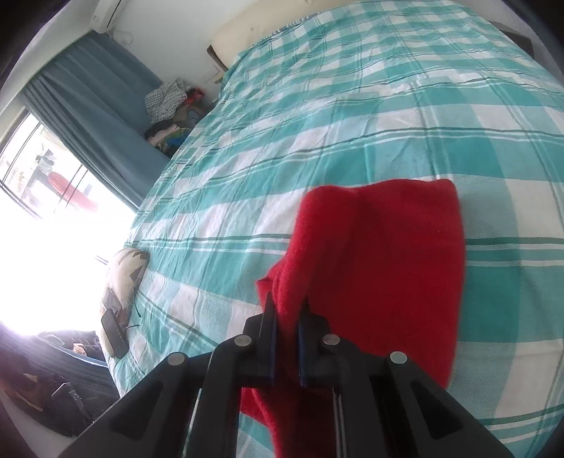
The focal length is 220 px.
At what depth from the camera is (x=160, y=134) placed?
4.978 ft

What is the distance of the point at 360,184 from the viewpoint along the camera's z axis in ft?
0.82

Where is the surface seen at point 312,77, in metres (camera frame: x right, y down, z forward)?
(0.094, -0.542, 0.559)

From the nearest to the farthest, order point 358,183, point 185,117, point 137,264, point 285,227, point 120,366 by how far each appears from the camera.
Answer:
point 358,183
point 285,227
point 120,366
point 137,264
point 185,117

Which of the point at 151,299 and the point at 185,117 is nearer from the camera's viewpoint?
the point at 151,299

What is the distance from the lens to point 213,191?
474mm

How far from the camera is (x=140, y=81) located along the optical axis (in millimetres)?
1361

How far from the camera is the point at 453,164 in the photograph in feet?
0.58

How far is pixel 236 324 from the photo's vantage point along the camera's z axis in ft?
0.89

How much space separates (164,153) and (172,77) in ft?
2.80

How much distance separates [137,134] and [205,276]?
5.872ft

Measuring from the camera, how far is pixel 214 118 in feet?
3.29

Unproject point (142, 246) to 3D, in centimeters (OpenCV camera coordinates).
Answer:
(-51.0, 1.7, 66.4)

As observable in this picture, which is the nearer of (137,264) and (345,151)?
(345,151)

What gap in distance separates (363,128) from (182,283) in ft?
1.39

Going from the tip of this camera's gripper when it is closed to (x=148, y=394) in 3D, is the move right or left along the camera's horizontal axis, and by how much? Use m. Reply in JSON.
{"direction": "left", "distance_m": 0.043}

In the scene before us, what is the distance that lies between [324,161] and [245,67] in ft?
3.92

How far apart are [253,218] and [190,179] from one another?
43.2 centimetres

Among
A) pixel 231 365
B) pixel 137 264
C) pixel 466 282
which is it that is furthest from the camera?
pixel 137 264

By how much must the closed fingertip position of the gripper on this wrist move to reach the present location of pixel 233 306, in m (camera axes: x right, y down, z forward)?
(-0.070, 0.052, 0.154)

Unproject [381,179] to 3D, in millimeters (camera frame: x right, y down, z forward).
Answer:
(115, -75, 233)

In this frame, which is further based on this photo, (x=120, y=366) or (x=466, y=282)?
(x=120, y=366)

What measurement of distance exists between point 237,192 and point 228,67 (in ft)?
4.93

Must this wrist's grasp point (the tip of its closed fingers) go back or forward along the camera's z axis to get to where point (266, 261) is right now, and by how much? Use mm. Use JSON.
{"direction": "forward", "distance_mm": 148}

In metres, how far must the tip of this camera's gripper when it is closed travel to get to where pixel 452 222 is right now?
0.15

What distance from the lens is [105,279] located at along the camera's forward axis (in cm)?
62.0

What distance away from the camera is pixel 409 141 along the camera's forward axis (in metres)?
0.22
